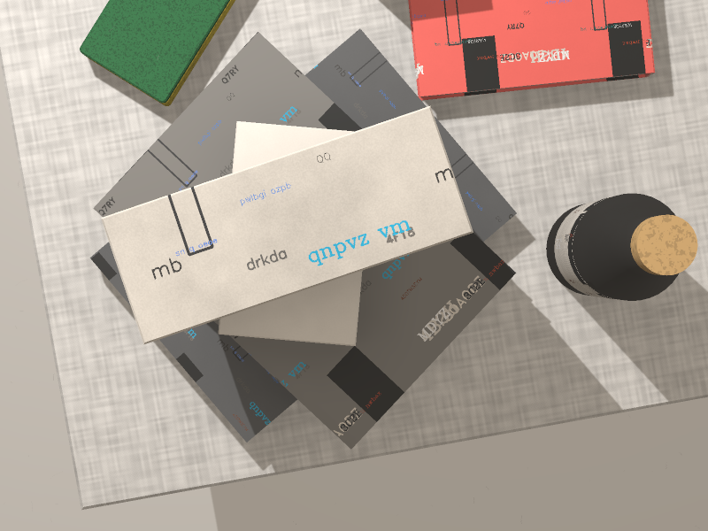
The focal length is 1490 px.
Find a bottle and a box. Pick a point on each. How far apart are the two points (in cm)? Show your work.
Bottle: at (620, 247), depth ≈ 77.7 cm
Box: at (287, 225), depth ≈ 66.0 cm
Gap across the image ≈ 16.9 cm
Depth gap = 77.7 - 66.0 = 11.7 cm
Distance = √(gap across the image² + depth gap²) = √(16.9² + 11.7²) = 20.6 cm
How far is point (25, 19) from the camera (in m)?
0.97
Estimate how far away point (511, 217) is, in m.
0.94
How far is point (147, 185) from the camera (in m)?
0.92
